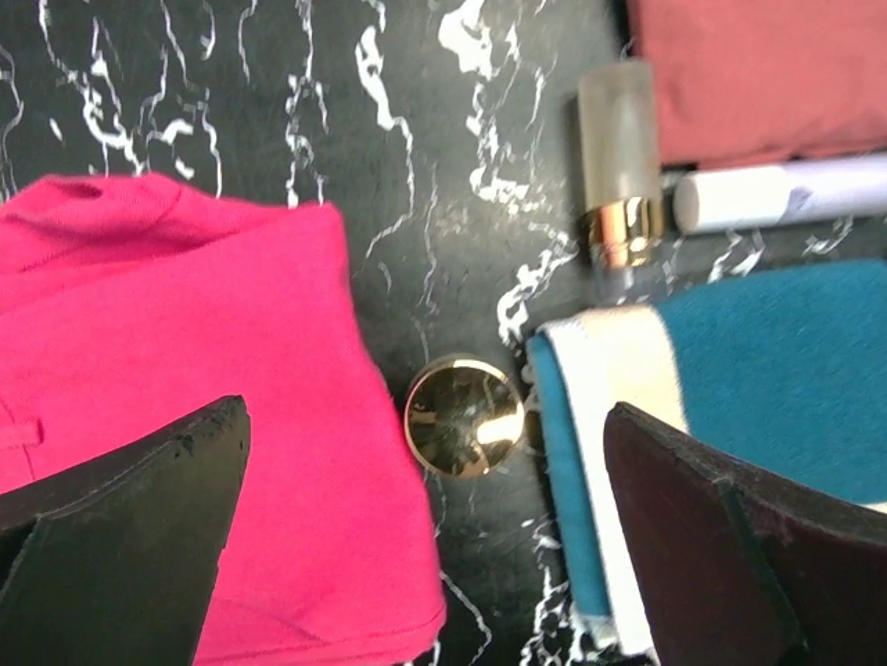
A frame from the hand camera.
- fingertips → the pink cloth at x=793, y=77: 11.3 inches.
